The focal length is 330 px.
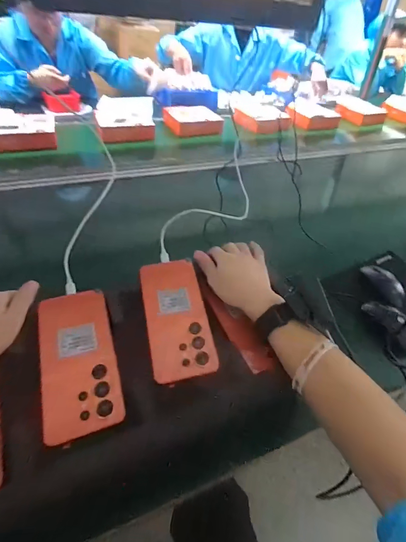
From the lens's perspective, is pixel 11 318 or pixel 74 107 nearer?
pixel 11 318

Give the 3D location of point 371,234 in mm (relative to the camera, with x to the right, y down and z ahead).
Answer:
(542, -117, 1008)

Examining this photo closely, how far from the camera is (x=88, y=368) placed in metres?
0.381

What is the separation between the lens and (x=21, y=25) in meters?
1.309

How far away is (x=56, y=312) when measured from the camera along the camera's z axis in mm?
417

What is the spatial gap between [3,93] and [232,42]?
1076 mm

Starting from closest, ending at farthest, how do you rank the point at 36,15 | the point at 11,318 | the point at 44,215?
the point at 11,318
the point at 36,15
the point at 44,215

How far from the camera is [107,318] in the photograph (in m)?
0.423

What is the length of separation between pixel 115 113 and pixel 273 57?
989 mm

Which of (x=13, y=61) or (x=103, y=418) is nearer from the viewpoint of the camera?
(x=103, y=418)

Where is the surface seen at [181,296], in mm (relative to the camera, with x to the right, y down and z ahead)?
(-28, 33, 452)

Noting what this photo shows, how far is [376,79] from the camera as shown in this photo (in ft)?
6.557

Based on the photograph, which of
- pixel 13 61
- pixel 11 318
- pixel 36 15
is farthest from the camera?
pixel 13 61

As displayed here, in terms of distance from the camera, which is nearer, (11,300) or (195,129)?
(11,300)

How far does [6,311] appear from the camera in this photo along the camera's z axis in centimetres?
39.7

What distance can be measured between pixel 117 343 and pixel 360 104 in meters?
1.777

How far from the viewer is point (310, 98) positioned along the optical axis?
1.477 metres

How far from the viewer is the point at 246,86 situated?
168.7cm

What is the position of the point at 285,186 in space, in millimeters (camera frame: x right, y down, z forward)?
(310, -315, 1173)

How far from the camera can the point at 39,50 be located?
135.5 centimetres

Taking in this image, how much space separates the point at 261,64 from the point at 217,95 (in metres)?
0.462

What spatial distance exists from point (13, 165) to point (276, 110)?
117.6cm

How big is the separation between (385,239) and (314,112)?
798 mm
